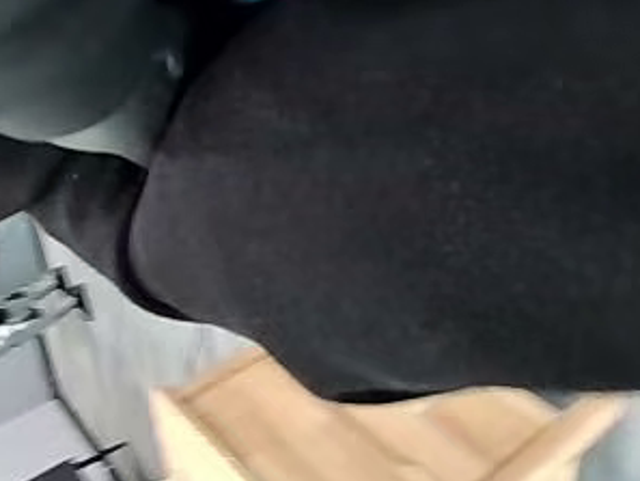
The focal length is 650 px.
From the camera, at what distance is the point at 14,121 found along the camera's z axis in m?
0.081

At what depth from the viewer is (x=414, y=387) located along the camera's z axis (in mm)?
94

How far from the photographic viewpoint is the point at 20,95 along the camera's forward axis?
7.2cm

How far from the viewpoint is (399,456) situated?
30.59 inches

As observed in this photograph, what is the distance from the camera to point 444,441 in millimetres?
789
